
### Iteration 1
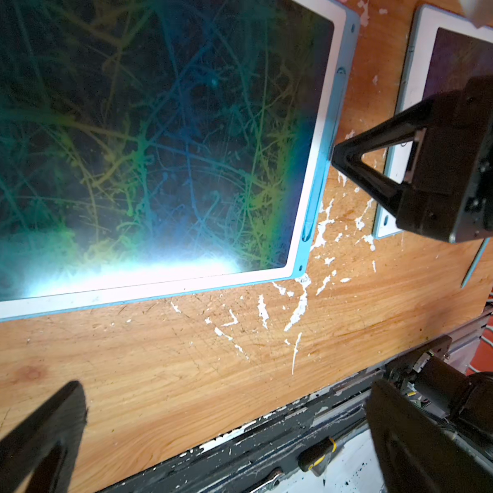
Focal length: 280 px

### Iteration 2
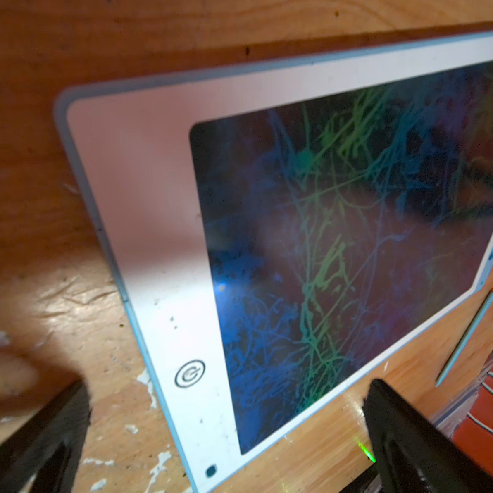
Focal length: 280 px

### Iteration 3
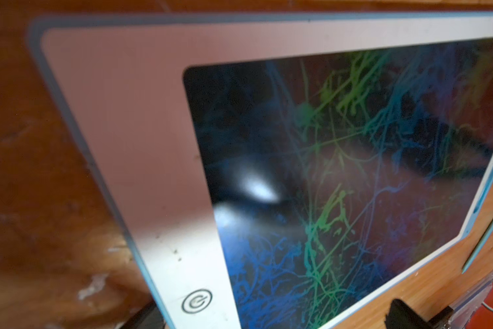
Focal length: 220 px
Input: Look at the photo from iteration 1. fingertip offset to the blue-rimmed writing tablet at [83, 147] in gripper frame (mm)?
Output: Shift 70 mm to the left, 63 mm up and 80 mm forward.
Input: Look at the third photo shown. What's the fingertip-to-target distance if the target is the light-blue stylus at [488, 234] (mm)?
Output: roughly 345 mm
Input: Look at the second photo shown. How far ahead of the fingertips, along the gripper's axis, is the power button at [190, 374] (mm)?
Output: 16 mm ahead.
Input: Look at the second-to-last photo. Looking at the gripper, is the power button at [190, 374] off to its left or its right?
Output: Left.
